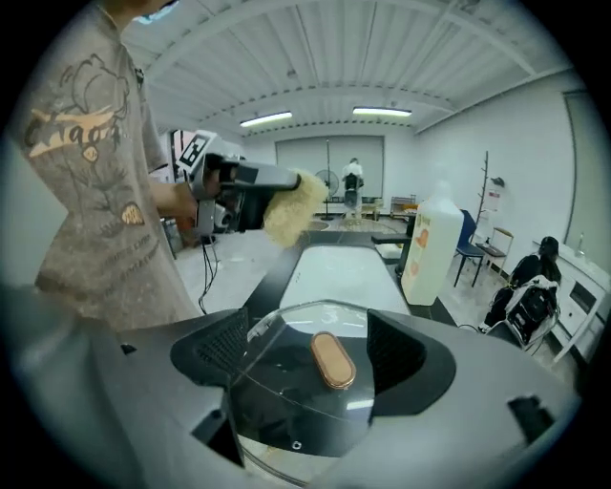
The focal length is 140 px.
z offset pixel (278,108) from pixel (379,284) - 2.24 m
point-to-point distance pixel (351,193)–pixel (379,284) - 3.22 m
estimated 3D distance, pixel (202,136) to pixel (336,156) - 4.81 m
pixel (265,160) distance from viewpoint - 4.48 m
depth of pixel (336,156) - 4.09 m
